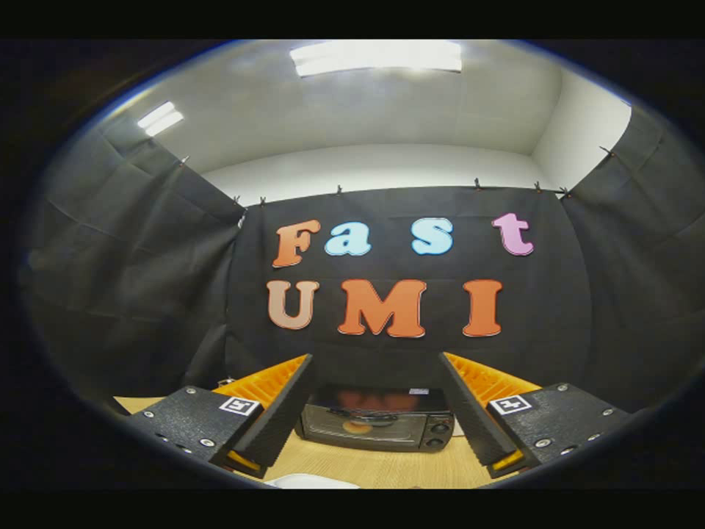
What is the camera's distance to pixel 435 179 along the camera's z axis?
2117 millimetres

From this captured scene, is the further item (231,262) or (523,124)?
(523,124)

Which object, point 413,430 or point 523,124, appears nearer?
point 413,430

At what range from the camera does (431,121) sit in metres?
2.02

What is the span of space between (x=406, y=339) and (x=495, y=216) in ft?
2.56

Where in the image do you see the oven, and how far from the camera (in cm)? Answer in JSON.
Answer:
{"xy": [377, 419], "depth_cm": 39.7}

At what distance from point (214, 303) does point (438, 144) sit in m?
2.79

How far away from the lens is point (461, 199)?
1.07 meters

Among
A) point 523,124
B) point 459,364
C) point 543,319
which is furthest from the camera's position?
point 523,124

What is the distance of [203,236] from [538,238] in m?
1.71

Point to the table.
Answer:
(380, 463)

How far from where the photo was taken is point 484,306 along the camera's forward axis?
86.3 centimetres

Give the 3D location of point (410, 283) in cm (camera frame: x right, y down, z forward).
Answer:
(24.1, 9.3, 98.4)

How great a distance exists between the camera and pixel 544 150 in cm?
183.1

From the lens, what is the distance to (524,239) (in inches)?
35.62

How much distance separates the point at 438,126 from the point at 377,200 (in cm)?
178.9

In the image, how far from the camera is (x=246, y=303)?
1.18 metres

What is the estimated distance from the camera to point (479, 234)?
0.98 m

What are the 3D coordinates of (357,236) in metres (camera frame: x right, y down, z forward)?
(0.021, -0.151, 1.136)
